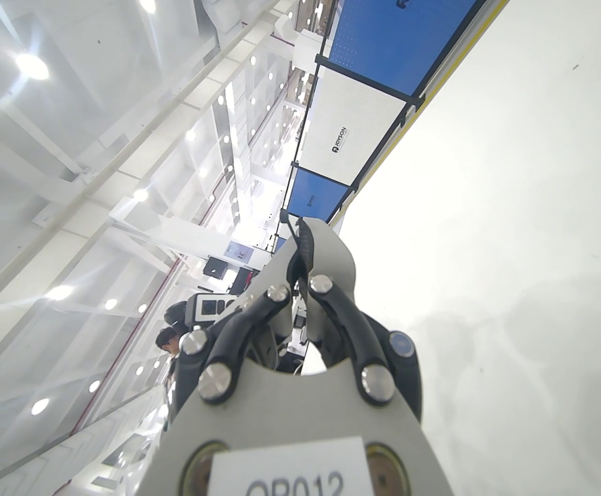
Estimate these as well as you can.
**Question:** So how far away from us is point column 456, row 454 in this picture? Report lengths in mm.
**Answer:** I'd say 142mm.

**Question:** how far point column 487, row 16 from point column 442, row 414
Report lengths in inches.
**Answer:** I get 89.3in.

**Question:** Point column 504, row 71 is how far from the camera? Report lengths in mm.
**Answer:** Around 236mm.

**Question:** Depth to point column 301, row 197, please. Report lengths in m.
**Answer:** 2.972m or so.

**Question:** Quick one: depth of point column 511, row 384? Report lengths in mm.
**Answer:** Maybe 129mm.

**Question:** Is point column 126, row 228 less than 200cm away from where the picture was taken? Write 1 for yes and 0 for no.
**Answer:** 0

